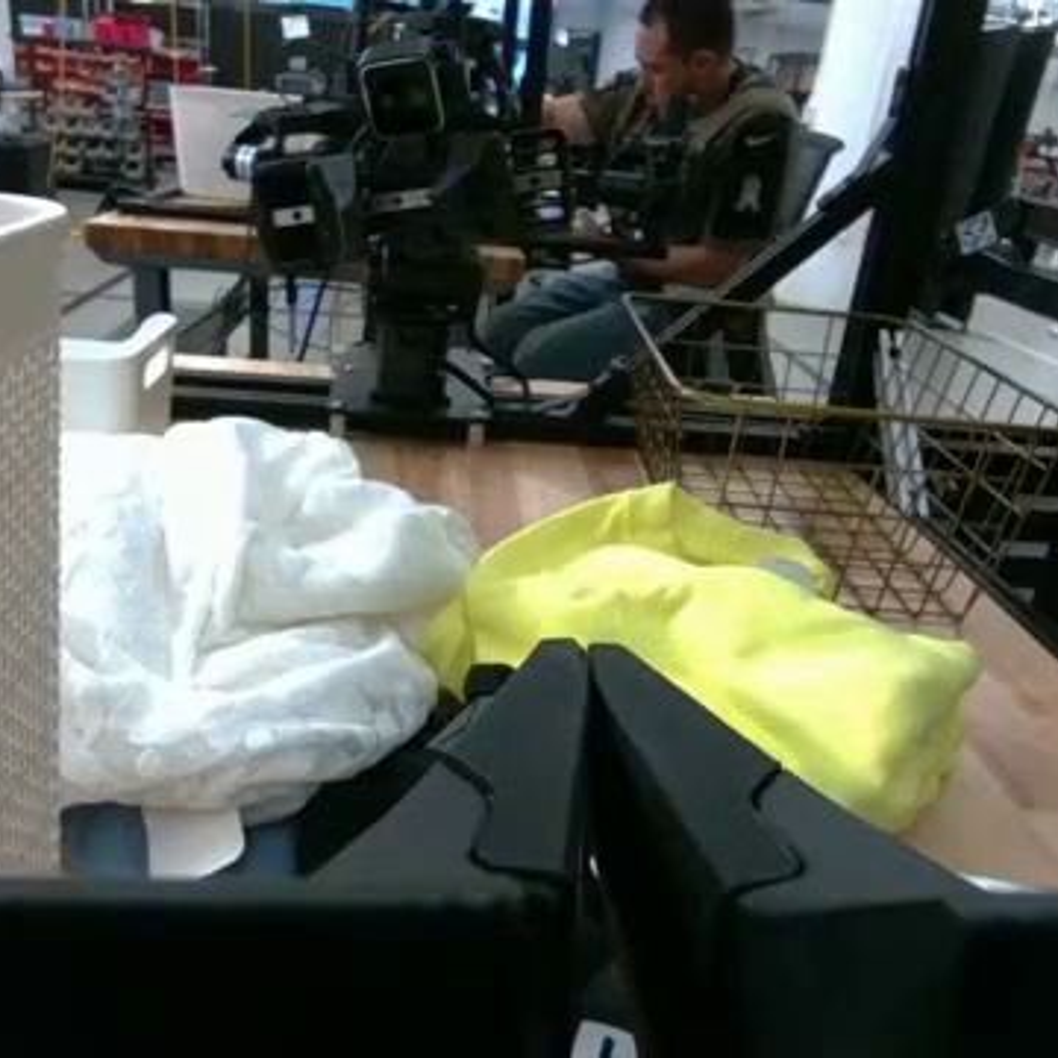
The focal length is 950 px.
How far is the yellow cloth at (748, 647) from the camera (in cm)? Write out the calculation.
Real size ≈ 20.6 cm
Opposite edges: (480, 562), (959, 714)
Size in the image = √((959 − 480)² + (714 − 562)²) = 503 px
Depth = focal length × real size / size in the image = 950 × 20.6 / 503 = 38.9 cm
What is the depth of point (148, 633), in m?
0.36
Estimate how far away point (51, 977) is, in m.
0.04
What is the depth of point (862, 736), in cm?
33.2
